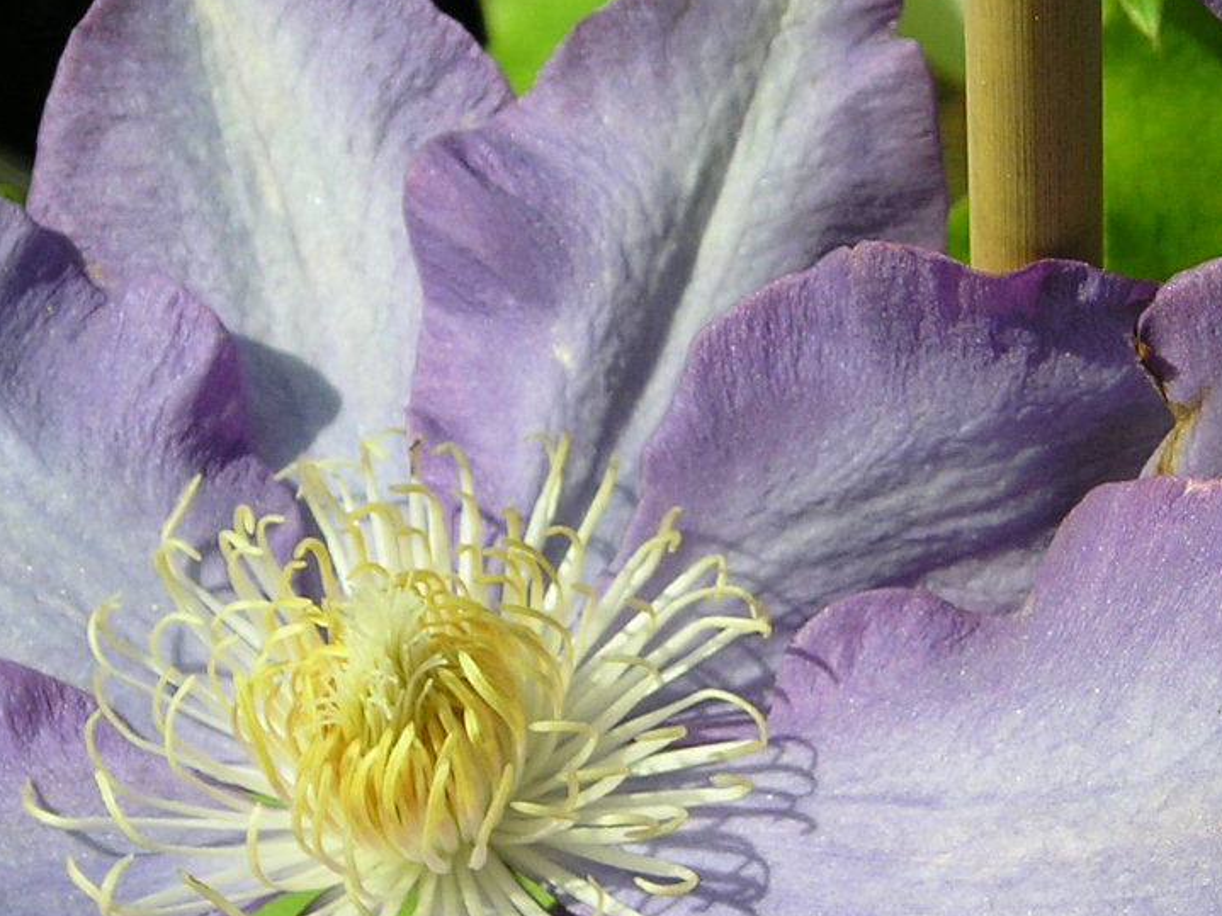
Checking: how far is the yellow stamen cluster at column 413, row 731 from the bamboo stake at column 1034, row 34?

2.4 inches.

Depth reading at the bamboo stake at column 1034, row 34?

9.8 inches.

